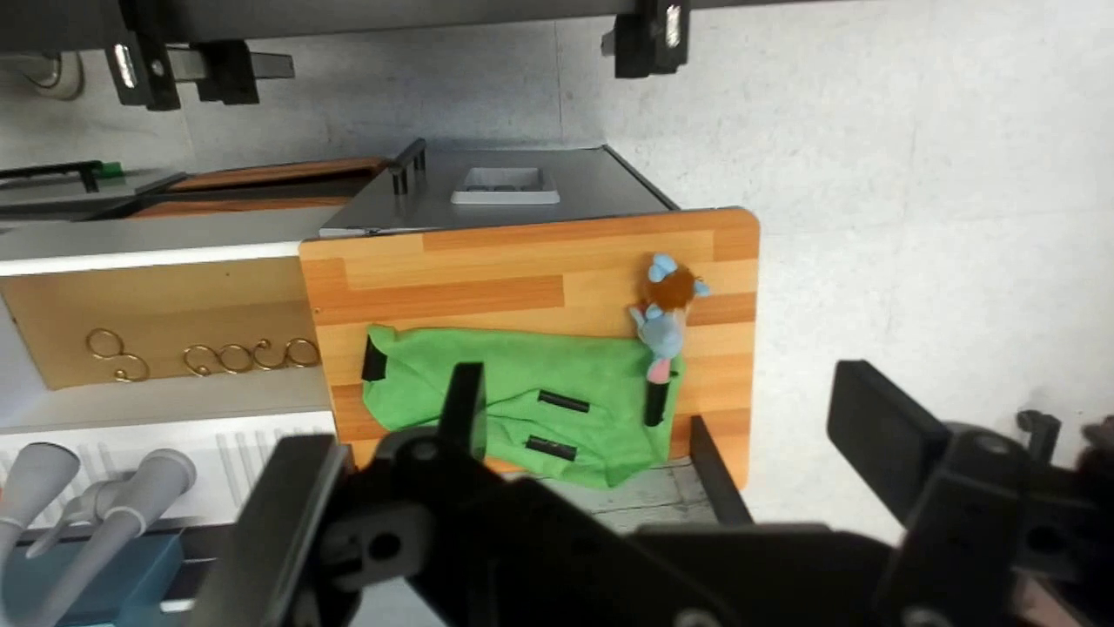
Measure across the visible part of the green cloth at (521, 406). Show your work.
Real size ~ 12.4 cm
Opposite edges: (517, 464), (527, 334)
Apparent size = sqrt((527 - 517)**2 + (464 - 334)**2) = 130 px
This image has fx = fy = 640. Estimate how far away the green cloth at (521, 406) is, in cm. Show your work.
Distance from the camera = focal length * real size / apparent size = 640 * 12.4 / 130 = 61.0 cm
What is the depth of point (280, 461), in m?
0.11
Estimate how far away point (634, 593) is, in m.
0.07
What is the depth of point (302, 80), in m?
0.97
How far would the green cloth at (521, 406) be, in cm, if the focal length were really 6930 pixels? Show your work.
Distance from the camera = focal length * real size / apparent size = 6930 * 12.4 / 130 = 661.0 cm
